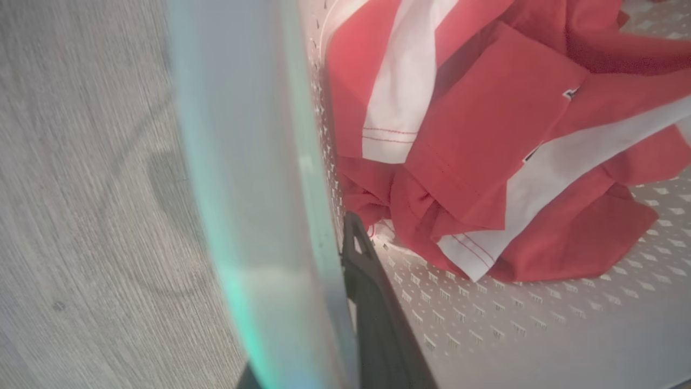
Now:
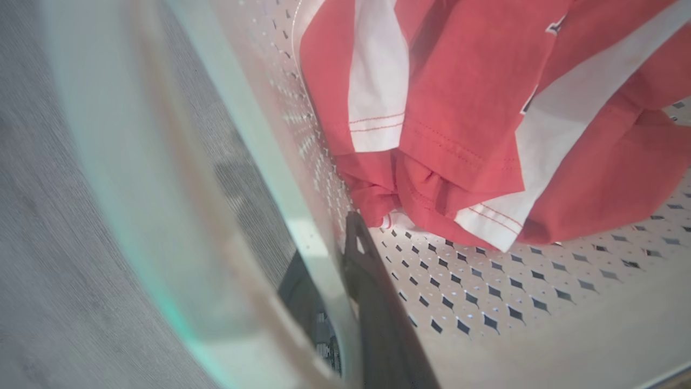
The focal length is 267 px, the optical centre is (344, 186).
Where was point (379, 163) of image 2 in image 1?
moved
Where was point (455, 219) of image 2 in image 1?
moved
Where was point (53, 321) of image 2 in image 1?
out of view
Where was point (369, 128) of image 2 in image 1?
moved
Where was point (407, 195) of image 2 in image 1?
moved
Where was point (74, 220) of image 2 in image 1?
out of view
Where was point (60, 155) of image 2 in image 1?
out of view
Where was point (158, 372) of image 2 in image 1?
out of view
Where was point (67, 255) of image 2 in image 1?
out of view
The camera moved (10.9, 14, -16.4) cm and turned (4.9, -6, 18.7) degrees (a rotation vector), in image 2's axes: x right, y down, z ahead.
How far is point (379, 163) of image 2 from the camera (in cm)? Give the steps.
Match in image 1: it moved, so can't triangulate
Estimated depth ≈ 14.9 cm
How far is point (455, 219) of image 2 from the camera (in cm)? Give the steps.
Match in image 1: it moved, so can't triangulate
Estimated depth ≈ 14.6 cm
